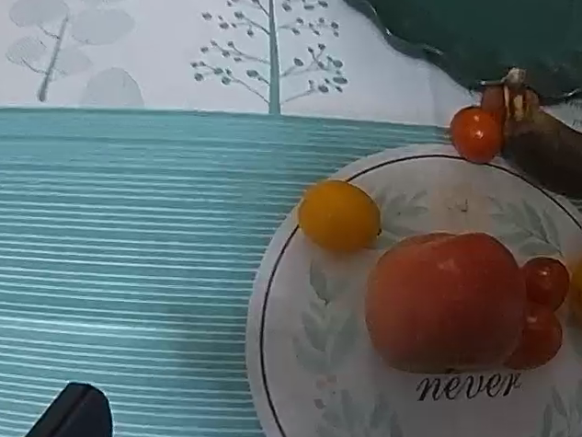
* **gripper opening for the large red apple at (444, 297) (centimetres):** 6.3
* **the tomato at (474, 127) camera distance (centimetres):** 27.7
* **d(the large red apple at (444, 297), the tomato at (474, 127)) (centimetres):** 11.1
